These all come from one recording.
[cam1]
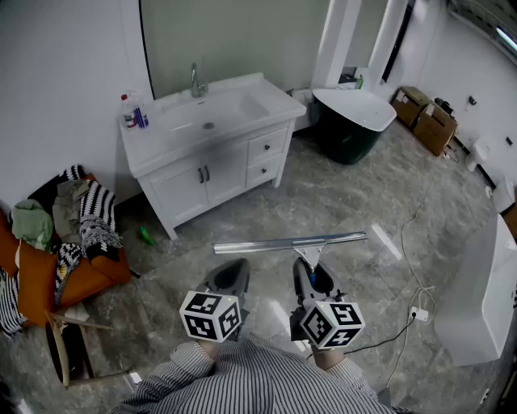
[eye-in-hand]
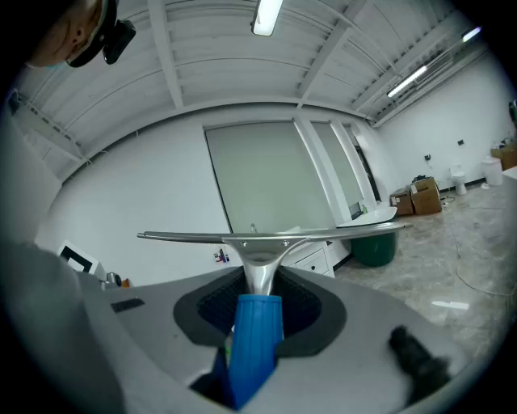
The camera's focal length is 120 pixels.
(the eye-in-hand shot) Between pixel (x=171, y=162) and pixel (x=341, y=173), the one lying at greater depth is pixel (x=341, y=173).
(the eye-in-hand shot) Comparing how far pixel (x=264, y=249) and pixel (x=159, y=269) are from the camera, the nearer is pixel (x=264, y=249).
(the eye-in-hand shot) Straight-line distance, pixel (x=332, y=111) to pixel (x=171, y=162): 338 cm.
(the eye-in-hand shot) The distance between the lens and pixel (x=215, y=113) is 147 cm.
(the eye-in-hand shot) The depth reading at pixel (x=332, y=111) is 218 cm.
